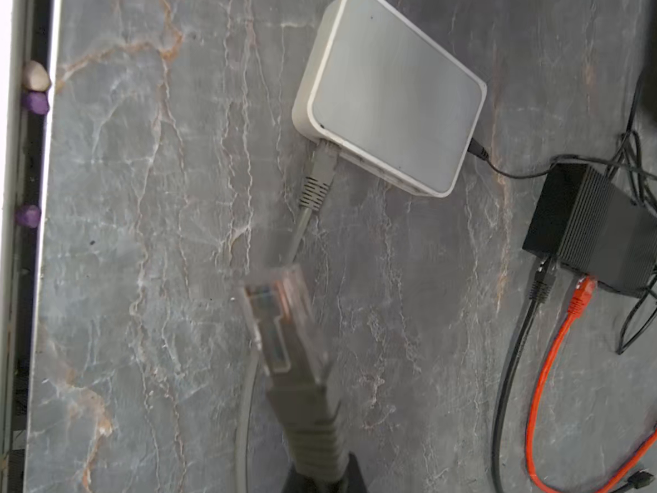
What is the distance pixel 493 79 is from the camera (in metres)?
0.26

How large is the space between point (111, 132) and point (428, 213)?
0.19m

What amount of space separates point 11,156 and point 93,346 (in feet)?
0.28

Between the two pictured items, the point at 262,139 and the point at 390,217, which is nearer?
the point at 262,139

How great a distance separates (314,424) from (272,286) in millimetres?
28

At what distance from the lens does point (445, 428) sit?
294 mm

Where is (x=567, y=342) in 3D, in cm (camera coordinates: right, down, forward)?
(22.1, 8.4, 34.9)

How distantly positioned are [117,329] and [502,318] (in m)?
0.27

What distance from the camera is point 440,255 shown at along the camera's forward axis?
0.867ft

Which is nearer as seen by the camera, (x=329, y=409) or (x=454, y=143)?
(x=329, y=409)

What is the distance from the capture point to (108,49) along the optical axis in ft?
0.54

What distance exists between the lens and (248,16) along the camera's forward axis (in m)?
0.19

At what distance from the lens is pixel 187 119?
0.18 m

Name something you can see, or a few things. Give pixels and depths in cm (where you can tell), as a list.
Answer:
- plug (285, 329): 7.1 cm
- grey lead (315, 184): 20.2 cm
- orange cable (529, 433)
- white box (393, 85): 20.3 cm

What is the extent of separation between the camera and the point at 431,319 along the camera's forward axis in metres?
0.27

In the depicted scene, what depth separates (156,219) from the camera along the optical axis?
18.1 cm

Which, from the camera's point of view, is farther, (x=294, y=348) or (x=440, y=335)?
(x=440, y=335)

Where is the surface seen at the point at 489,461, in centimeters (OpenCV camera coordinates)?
(14.1, 17.7, 32.6)
